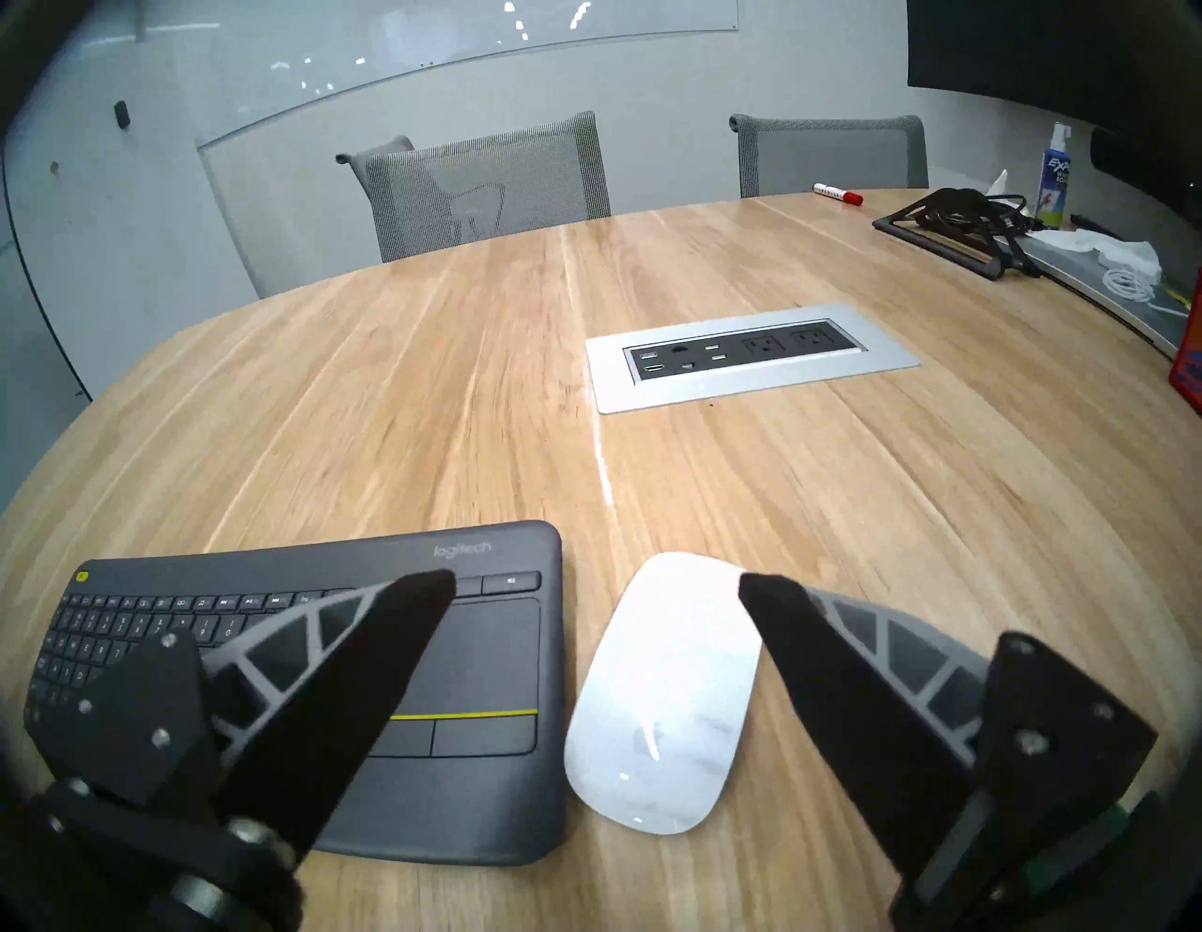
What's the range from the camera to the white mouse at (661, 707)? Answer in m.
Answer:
0.152 meters
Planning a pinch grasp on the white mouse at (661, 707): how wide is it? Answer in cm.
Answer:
5.7 centimeters
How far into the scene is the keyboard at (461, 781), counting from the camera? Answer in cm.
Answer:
14.3 centimeters
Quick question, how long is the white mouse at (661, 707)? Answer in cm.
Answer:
10.8 centimeters
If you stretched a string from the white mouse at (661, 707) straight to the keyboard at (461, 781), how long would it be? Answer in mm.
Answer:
74 millimeters
